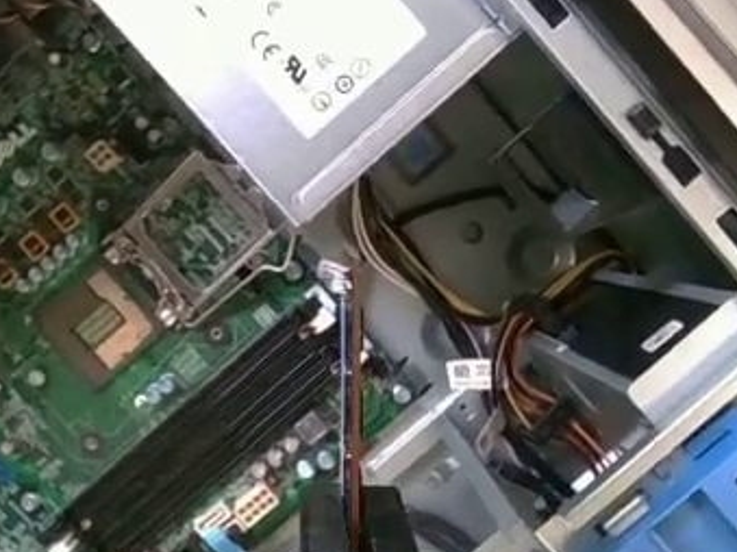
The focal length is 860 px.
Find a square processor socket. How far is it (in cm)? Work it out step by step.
Location: (98, 324)
Edges: (65, 292), (131, 358)
Size in the image = sqrt((131 - 65)^2 + (358 - 292)^2) = 93 px
Real size ≈ 4.1 cm
Distance from the camera = focal length * real size / size in the image = 860 * 4.1 / 93 = 37.9 cm
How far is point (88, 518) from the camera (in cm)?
37.9
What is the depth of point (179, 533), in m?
0.381
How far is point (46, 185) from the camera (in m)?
0.374
